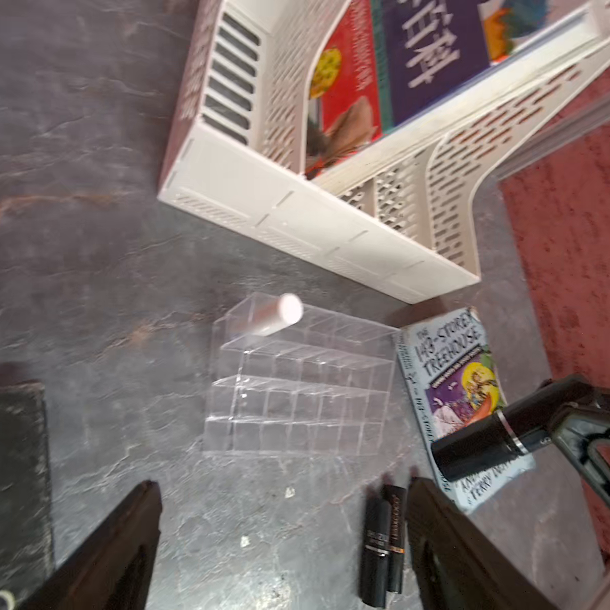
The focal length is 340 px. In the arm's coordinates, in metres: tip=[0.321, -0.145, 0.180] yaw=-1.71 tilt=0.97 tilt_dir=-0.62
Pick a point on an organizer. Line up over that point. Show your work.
Organizer: at (299, 390)
Where the gripper would land: (140, 463)
Gap right in the image: about 0.129 m
Gap up in the image: about 0.052 m
Image right, in the arm's axes = (cos(yaw), sin(yaw)) = (cos(-1.71), sin(-1.71)) = (-0.139, -0.990)
Image up, in the arm's axes = (-sin(yaw), cos(yaw)) = (0.990, -0.139)
Move = gap right * image right + gap up * image up = 0.129 * (-0.139, -0.990) + 0.052 * (0.990, -0.139) = (0.034, -0.135) m
New position = tip + move = (0.321, -0.145) + (0.034, -0.135) = (0.355, -0.280) m
Distance to move = sqrt(0.034^2 + (-0.135)^2) = 0.139 m
Lined up to begin with (within 0.02 m)? 0.139 >= 0.02, so no
